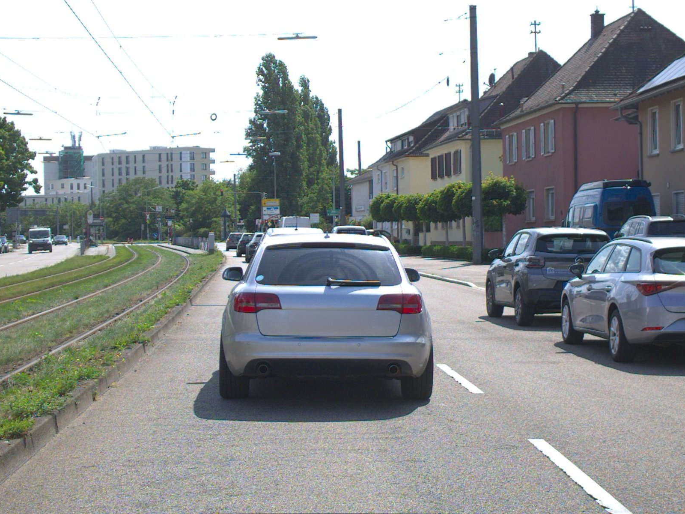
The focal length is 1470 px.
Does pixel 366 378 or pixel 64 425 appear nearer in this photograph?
pixel 64 425

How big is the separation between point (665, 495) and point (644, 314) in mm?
8084

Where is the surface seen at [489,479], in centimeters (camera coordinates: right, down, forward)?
(90, 135, 897)

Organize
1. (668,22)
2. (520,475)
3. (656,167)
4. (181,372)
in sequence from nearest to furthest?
(520,475) < (181,372) < (656,167) < (668,22)

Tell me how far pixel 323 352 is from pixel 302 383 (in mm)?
373

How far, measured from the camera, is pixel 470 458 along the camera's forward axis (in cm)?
973

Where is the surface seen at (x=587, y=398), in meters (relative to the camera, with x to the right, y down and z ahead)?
(2.25, 1.29, 13.50)

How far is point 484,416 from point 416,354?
34.1 inches

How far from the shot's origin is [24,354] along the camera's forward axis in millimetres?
16638

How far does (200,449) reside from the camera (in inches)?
399

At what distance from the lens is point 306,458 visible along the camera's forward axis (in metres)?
9.81

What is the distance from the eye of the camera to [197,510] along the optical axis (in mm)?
7946

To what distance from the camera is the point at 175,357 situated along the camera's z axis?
17.2 metres

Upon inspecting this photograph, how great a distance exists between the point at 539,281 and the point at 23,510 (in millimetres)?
15954

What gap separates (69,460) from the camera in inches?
374

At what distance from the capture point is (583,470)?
931 cm

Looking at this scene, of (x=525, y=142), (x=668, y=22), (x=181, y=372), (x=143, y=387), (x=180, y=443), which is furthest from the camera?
(x=525, y=142)

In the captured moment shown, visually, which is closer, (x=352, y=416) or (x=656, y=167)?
(x=352, y=416)

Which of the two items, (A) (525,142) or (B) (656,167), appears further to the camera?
(A) (525,142)

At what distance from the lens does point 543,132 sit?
69055mm

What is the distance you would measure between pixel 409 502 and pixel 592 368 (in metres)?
8.59

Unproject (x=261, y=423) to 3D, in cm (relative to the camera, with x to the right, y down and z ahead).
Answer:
(-64, 130, 1151)

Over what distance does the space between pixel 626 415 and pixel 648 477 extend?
3.14 m
